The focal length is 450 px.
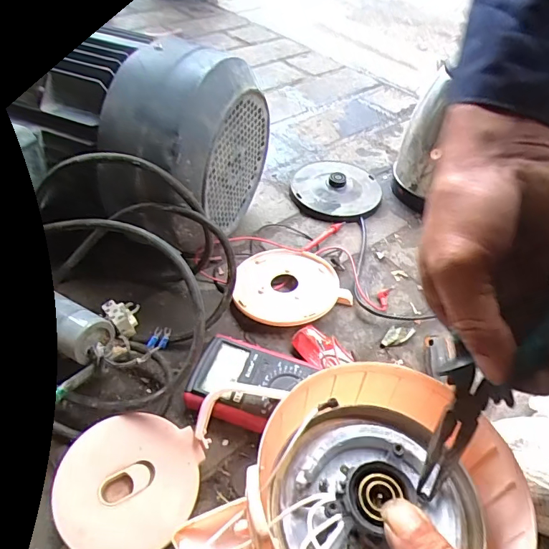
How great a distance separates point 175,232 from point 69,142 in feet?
0.525

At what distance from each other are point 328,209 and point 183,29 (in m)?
1.089

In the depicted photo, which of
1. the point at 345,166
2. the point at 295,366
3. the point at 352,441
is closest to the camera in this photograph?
the point at 352,441

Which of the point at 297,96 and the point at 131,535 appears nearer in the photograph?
the point at 131,535

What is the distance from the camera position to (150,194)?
51.7 cm

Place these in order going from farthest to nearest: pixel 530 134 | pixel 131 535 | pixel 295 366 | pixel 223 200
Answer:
pixel 223 200
pixel 295 366
pixel 131 535
pixel 530 134

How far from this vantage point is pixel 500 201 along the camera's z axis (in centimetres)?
22.5

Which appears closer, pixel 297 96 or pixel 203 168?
pixel 203 168

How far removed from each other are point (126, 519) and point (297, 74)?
109.9 cm

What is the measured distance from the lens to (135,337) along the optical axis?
1.782 ft

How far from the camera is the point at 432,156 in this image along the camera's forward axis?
0.756 meters

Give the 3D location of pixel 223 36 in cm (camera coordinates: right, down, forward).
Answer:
(-16.3, -76.7, 146.3)

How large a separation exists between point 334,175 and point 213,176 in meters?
0.290

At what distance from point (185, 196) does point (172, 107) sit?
0.094 meters

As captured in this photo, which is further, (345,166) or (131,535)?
(345,166)

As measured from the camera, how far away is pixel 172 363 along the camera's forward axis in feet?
1.763

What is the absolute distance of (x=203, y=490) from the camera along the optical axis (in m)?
0.440

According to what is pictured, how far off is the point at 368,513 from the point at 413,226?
1.823 ft

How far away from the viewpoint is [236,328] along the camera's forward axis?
0.578m

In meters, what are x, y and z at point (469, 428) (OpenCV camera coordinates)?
(0.110, 0.087, 0.256)

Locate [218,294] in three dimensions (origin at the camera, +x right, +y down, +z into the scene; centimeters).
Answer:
(-7.6, 2.7, 62.2)

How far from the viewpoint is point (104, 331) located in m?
0.479

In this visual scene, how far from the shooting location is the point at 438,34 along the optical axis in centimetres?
193.1
